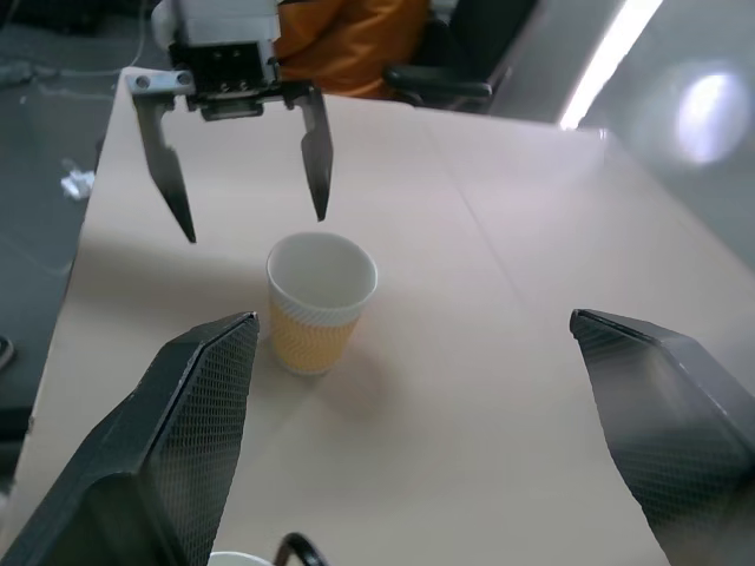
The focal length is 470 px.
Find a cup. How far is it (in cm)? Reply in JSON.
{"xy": [321, 274], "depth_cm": 33.6}
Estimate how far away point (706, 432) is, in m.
0.064
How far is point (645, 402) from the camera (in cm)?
7.7
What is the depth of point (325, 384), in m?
0.348
